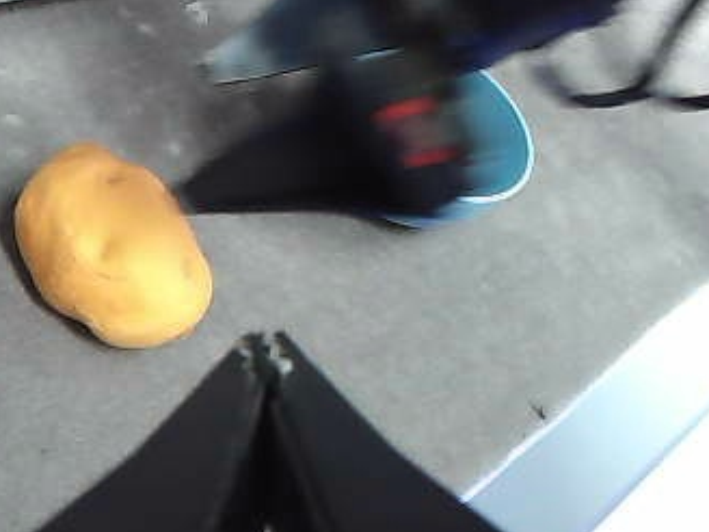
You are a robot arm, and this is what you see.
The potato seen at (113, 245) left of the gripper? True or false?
true
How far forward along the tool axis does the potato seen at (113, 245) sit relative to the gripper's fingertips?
24.7 cm
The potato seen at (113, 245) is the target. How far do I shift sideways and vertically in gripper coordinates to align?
left 6.1 cm, down 9.4 cm
